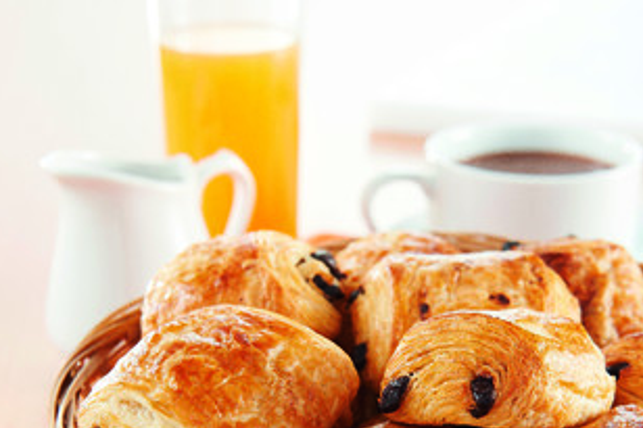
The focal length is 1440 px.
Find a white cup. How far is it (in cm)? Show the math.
Position in the image: (525, 188)
Opposite edges: (366, 184), (639, 184)
Size in the image = 639 - 366 = 273 px
True size ≈ 12.3 cm
Depth = focal length * true size / size in the image = 1440 * 12.3 / 273 = 64.9 cm
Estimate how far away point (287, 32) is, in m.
0.721
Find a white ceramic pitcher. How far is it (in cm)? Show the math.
Position in the image: (128, 228)
Opposite edges: (46, 295), (224, 149)
Size in the image = sqrt((224 - 46)^2 + (295 - 149)^2) = 230 px
True size ≈ 9.8 cm
Depth = focal length * true size / size in the image = 1440 * 9.8 / 230 = 61.4 cm
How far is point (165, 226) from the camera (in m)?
0.614
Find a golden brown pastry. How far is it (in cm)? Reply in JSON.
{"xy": [216, 408], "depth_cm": 42.3}
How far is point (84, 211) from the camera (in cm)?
60.3
